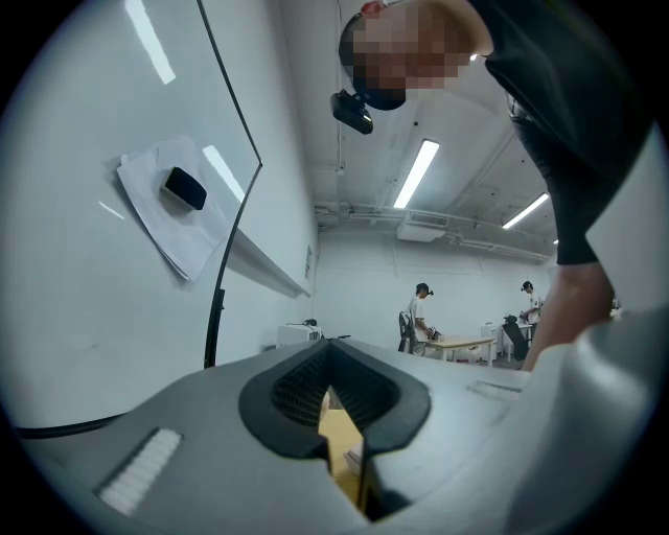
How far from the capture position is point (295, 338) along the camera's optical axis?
1296 mm

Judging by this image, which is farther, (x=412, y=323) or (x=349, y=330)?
(x=349, y=330)

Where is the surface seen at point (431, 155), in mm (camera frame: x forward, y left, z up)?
(1646, -1277, 1485)

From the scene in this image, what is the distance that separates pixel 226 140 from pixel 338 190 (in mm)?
2623

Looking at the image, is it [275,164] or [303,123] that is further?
[303,123]

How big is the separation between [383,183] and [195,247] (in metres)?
3.080

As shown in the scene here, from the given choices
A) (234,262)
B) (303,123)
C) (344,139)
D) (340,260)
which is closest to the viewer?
(234,262)

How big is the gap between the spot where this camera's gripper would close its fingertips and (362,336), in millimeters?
3299

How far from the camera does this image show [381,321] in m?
3.155

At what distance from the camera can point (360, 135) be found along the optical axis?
1.899m

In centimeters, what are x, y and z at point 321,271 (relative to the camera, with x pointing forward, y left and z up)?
(349.9, 30.3, -10.1)

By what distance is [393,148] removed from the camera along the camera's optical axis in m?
2.043

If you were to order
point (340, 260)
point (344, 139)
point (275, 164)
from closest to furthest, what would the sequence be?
point (275, 164) < point (344, 139) < point (340, 260)

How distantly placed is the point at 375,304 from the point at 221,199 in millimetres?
3282

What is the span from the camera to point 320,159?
213.5 cm

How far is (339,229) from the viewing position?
383.2 centimetres

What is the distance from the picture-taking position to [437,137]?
171.9cm

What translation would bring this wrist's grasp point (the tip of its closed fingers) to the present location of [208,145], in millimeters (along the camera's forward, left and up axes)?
(196, 363, 394)

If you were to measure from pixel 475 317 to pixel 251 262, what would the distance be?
4.801 meters

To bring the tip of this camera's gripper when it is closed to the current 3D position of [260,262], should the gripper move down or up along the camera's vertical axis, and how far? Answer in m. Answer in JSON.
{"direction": "up", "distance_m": 0.086}

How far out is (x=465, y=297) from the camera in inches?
128.73

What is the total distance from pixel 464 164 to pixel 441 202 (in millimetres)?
983

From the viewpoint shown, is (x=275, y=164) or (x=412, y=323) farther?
(x=412, y=323)

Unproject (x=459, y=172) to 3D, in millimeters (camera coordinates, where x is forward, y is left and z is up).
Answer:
(2178, -2263, 1711)

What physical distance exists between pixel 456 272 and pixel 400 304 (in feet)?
5.953

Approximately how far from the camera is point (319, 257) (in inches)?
141.68

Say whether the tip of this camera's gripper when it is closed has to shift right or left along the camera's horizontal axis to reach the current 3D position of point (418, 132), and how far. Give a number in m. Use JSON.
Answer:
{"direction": "right", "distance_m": 1.206}
